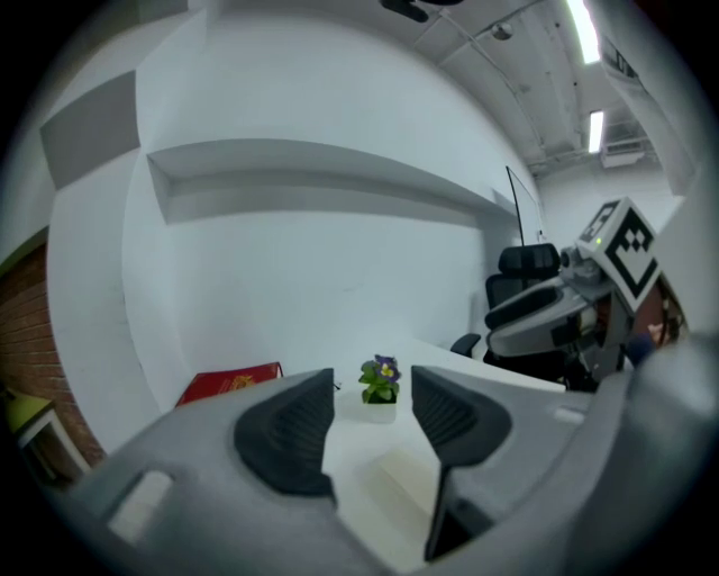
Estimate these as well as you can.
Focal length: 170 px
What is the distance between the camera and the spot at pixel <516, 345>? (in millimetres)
118 millimetres

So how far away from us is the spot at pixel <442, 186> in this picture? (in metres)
0.673 metres

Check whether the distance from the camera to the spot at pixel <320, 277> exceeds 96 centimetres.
no

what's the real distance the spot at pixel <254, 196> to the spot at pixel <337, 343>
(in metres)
0.543 metres

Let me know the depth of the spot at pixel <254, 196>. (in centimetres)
42.0 centimetres

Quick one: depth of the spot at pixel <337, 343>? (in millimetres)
561 millimetres

